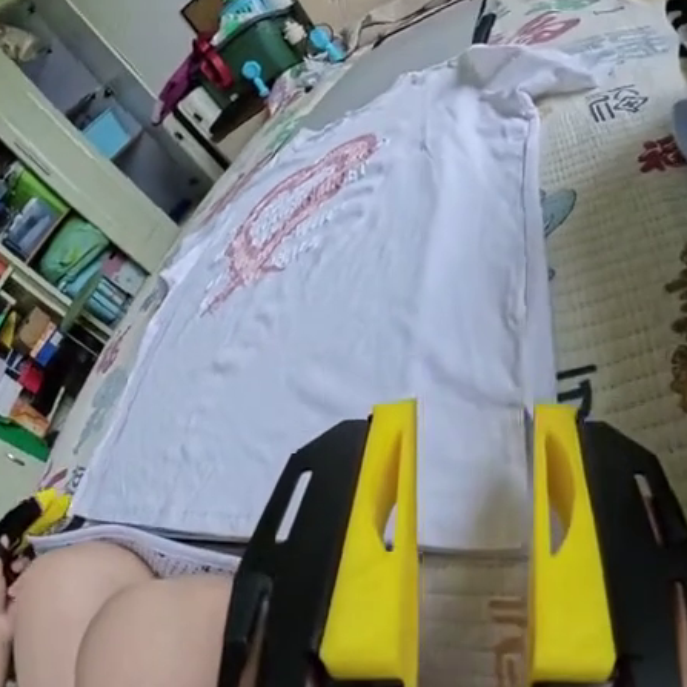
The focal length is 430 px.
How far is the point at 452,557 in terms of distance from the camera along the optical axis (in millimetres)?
250

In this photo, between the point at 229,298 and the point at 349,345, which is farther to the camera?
the point at 229,298

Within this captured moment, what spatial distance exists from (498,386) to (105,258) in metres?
3.56

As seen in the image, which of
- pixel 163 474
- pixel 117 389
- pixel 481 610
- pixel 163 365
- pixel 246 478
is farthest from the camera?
pixel 117 389

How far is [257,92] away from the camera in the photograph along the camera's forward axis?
2507 millimetres

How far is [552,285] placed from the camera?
0.32 metres

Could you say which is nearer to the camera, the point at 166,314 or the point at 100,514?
the point at 100,514

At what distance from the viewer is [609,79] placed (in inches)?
17.86

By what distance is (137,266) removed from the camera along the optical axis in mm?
3363

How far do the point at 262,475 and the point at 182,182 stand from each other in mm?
4043

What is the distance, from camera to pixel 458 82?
2.255ft

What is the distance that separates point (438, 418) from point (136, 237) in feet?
11.63

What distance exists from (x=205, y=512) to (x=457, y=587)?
0.28 m

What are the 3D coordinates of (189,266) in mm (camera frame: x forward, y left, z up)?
(950, 337, 169)

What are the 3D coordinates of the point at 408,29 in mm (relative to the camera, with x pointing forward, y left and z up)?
(1568, -168, 1289)

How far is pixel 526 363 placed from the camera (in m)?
0.29

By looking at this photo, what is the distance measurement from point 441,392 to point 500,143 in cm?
35.0

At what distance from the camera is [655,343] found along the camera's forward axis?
0.23 metres

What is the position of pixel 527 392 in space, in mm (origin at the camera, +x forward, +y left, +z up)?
(276, -124, -32)

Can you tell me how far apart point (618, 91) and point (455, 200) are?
263mm

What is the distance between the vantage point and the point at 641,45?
1.570 ft

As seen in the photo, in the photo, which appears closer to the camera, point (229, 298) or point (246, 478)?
point (246, 478)

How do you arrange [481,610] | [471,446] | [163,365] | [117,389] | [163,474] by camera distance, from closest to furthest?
[481,610] < [471,446] < [163,474] < [163,365] < [117,389]
